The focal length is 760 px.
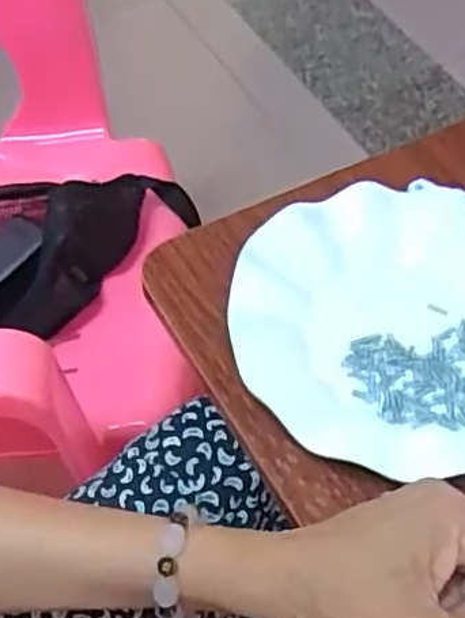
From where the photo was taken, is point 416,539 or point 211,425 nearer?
point 416,539

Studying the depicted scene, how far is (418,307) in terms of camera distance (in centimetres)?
43.7

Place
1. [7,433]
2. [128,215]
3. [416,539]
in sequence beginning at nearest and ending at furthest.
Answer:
[416,539] < [7,433] < [128,215]

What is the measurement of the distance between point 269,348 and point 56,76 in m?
0.551

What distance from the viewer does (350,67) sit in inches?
57.33

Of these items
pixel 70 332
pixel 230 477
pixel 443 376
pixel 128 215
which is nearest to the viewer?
pixel 443 376

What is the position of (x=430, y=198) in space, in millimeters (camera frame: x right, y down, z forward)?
(121, -67, 475)

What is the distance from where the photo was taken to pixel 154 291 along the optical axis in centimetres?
45.0

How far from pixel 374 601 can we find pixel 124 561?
0.344ft

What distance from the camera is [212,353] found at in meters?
0.427

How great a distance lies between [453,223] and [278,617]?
0.880ft

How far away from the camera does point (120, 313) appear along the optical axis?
732mm

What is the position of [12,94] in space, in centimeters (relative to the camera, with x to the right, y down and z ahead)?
(-23.7, -23.0, 85.6)

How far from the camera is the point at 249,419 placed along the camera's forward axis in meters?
0.398

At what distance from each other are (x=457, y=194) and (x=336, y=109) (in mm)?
981

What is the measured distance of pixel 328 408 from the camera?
38.9 centimetres

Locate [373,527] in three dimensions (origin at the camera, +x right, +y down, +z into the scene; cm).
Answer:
(5.9, 9.1, 30.8)

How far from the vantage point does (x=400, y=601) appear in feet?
0.941

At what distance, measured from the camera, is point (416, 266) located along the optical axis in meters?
0.455

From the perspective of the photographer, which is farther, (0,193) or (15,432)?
(0,193)

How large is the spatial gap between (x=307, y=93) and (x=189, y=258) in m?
1.110

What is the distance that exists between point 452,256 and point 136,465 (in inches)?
9.23

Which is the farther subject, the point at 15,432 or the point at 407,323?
the point at 15,432
